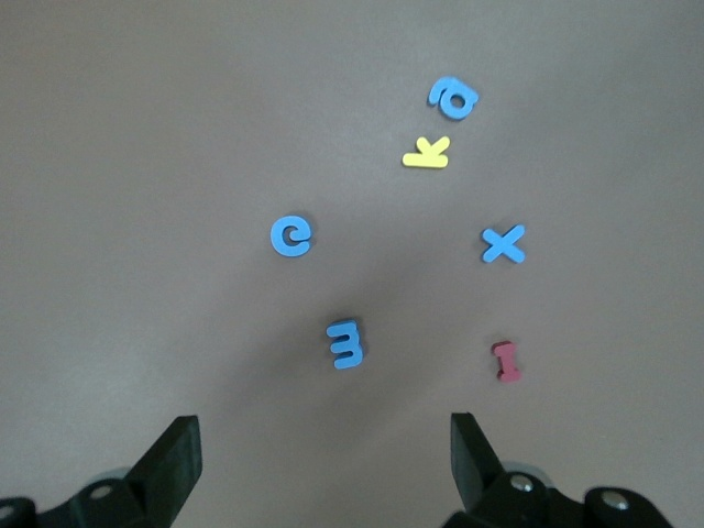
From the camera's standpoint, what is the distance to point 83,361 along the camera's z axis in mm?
353

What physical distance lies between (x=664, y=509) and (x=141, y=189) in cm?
51.0

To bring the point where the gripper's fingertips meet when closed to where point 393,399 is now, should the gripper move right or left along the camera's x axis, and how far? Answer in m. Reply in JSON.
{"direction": "right", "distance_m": 0.043}

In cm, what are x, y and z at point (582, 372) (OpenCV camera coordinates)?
(18.6, 8.7, 34.5)

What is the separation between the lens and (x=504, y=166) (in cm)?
32.2

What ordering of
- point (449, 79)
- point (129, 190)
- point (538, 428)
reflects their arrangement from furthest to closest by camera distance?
1. point (538, 428)
2. point (129, 190)
3. point (449, 79)

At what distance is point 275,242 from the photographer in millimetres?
328

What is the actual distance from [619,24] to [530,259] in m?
0.179

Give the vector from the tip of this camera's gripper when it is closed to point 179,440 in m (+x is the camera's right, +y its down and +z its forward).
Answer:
(-0.043, -0.006, -0.033)

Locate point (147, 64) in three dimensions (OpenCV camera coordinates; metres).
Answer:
(-0.155, -0.151, 0.316)

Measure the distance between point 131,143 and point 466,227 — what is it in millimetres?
267

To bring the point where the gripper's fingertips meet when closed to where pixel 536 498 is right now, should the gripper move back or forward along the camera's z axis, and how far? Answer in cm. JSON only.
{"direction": "back", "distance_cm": 6.6}

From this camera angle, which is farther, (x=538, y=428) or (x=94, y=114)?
(x=538, y=428)

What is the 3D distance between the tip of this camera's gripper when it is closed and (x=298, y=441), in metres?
0.219

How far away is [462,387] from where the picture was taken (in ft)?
1.145

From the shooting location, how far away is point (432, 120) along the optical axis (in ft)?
1.042

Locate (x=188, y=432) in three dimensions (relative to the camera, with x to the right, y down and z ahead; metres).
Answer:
(-0.054, 0.054, 0.138)

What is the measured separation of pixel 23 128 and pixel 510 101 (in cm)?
37.2

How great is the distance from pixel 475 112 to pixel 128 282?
30.3cm

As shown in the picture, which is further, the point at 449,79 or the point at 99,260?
the point at 99,260

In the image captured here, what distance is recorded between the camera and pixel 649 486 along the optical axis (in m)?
0.358

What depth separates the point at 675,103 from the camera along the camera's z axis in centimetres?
31.2

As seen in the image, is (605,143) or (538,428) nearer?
(605,143)

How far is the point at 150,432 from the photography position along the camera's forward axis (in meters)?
0.362

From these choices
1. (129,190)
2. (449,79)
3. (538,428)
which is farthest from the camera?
(538,428)

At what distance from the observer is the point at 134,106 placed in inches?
12.64

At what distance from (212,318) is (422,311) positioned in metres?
0.170
